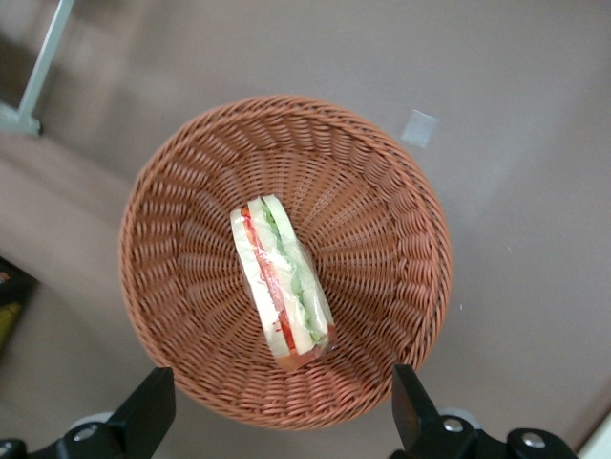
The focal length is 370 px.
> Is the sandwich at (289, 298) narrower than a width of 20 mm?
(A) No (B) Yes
(A)
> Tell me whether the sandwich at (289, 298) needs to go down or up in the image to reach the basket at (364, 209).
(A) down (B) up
(B)
